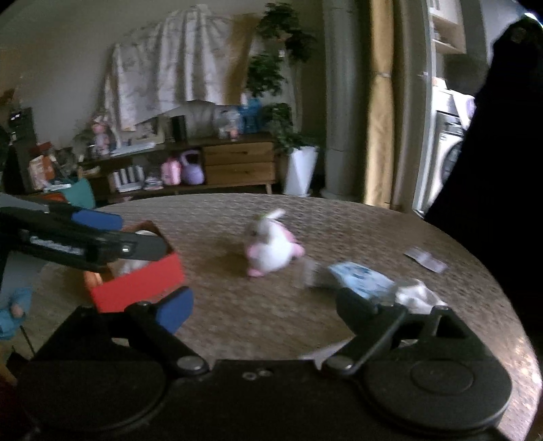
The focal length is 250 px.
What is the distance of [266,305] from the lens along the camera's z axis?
40.0 cm

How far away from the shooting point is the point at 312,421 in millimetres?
39

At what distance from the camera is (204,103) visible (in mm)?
1851

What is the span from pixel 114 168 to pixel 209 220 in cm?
171.9

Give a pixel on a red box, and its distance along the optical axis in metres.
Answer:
(135,285), 0.385 metres

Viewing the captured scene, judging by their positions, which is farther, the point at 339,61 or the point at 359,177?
the point at 359,177

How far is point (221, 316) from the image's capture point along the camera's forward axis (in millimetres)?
380

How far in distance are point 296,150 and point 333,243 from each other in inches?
50.99

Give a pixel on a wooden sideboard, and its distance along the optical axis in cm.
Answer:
[237, 163], 176.6 cm

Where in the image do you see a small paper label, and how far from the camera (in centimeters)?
(425, 261), 46.2 centimeters

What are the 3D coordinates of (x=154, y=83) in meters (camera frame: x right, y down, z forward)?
(-0.885, -1.167, 1.618)

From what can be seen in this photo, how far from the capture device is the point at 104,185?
1.816 metres

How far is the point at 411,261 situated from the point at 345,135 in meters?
1.385

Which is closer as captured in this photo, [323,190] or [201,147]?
[201,147]

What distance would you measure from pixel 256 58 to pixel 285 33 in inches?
11.84

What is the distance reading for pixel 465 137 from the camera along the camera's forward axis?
59.3cm

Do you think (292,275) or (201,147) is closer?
(292,275)

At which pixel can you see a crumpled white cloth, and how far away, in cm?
(419, 295), 33.9 cm

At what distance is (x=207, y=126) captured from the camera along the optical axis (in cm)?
194.4

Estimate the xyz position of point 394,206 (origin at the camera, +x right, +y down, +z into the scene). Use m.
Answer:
(0.909, -0.177, 1.632)

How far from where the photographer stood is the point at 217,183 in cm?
183.4
